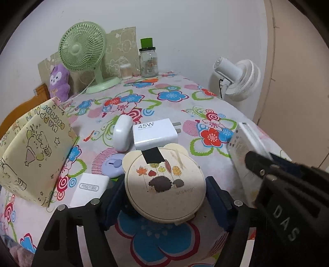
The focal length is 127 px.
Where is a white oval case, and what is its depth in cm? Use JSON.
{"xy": [122, 133], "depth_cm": 15.2}
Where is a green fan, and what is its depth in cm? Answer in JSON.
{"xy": [84, 53], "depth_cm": 29.1}
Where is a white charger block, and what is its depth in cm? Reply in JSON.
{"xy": [90, 189], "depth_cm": 10.6}
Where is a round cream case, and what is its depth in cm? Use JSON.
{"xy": [164, 195], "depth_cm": 9.7}
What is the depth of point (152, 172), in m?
0.109
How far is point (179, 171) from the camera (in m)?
0.114
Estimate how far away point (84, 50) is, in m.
0.282
